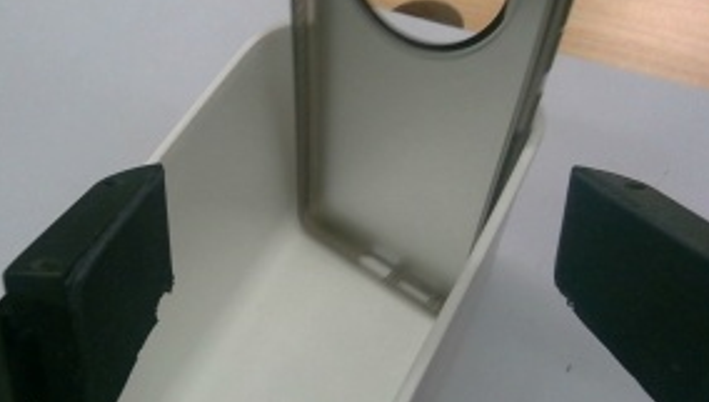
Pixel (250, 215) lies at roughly 8.8 inches from the camera.
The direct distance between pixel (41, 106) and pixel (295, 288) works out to 8.0 inches.
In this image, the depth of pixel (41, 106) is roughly 12.2 inches.
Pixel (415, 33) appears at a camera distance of 12.1 inches.
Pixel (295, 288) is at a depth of 9.1 inches.
